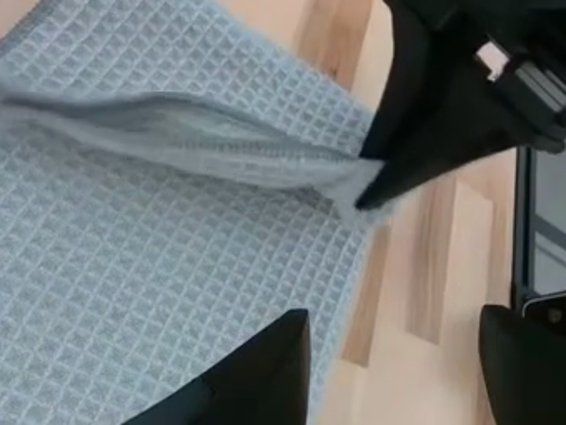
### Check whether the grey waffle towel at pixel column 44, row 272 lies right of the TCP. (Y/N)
N

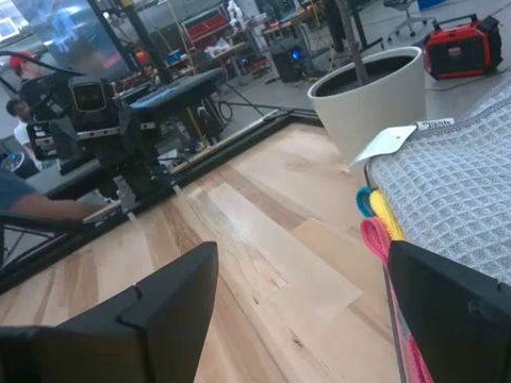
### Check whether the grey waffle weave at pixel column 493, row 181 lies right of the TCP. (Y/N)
Y

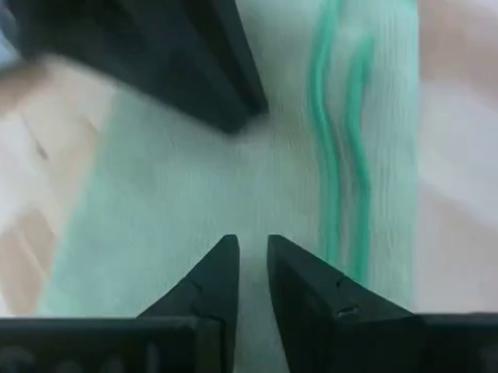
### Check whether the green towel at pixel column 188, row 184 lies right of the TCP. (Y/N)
N

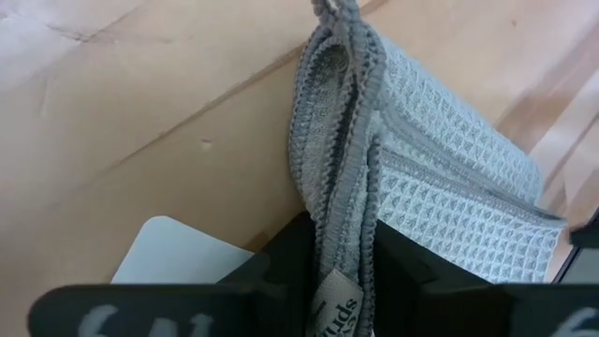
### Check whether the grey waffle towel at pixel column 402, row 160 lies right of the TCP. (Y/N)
Y

